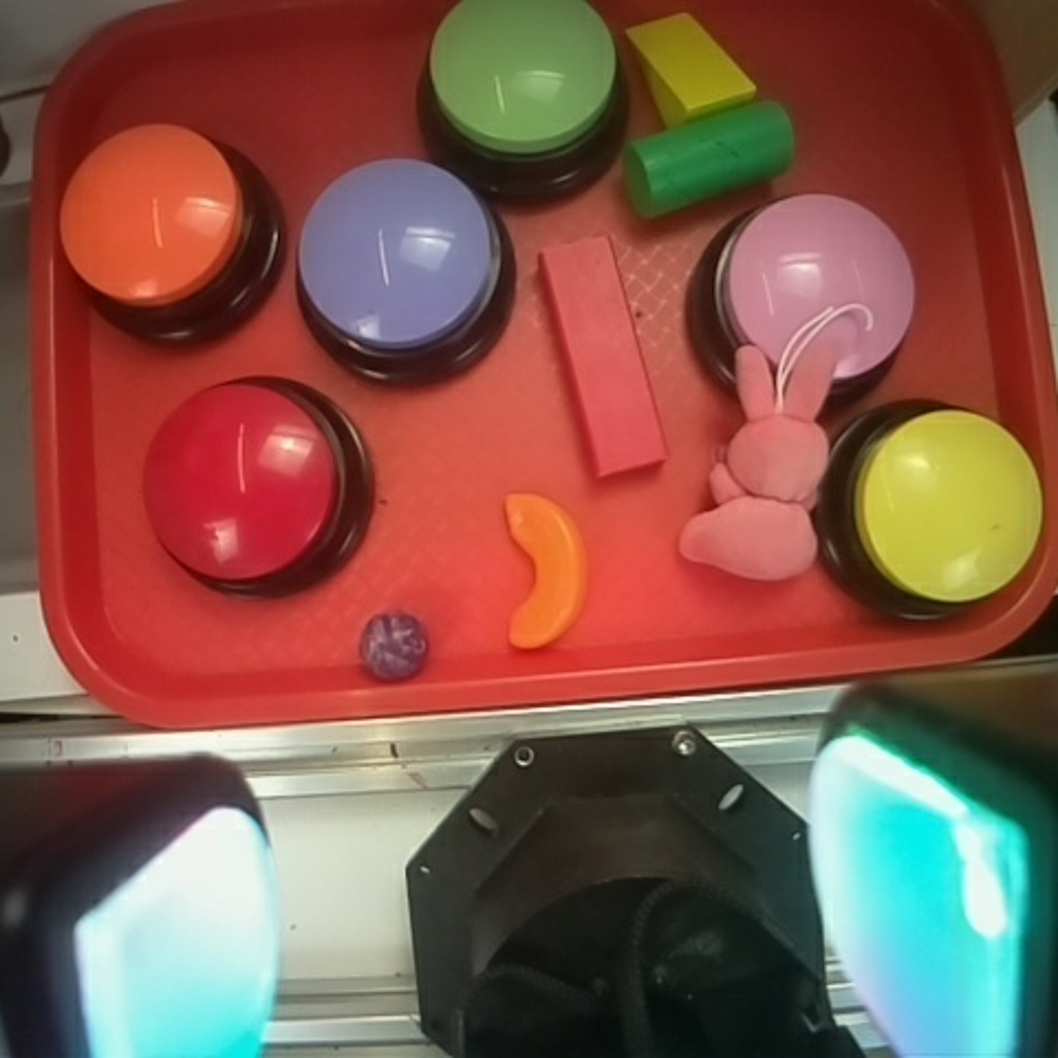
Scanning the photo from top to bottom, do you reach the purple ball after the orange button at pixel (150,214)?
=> yes
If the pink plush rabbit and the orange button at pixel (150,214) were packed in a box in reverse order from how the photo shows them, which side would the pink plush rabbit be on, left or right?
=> left
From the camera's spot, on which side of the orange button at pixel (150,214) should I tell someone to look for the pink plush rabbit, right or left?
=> right
